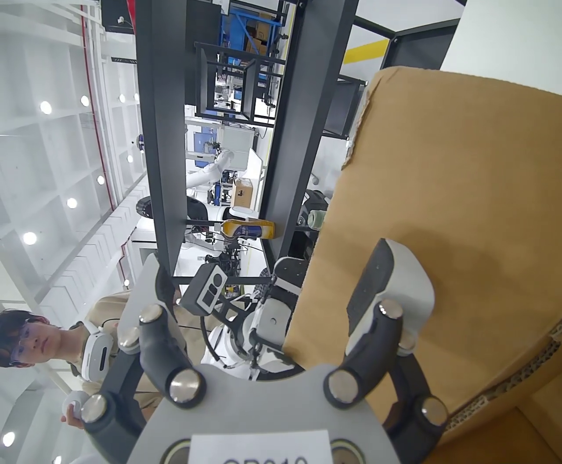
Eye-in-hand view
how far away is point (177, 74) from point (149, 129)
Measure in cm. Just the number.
18.7
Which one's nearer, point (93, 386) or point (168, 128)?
point (168, 128)
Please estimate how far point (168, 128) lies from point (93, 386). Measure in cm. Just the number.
77.4
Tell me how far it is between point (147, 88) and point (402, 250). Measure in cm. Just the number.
44.2
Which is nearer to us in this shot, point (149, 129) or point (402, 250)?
point (402, 250)
